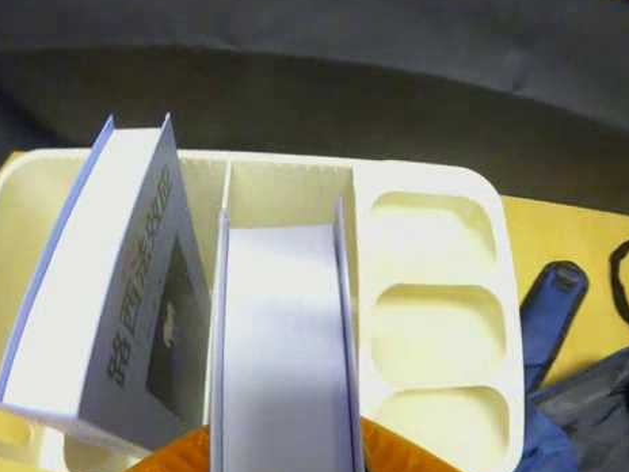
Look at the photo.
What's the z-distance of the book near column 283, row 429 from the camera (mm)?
111 millimeters
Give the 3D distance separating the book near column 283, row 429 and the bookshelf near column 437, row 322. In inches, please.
7.0 inches
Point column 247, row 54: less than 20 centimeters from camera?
no
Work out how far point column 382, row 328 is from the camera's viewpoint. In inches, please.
10.0 inches
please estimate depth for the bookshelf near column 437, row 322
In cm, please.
26.5 centimeters
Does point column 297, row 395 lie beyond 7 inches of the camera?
no
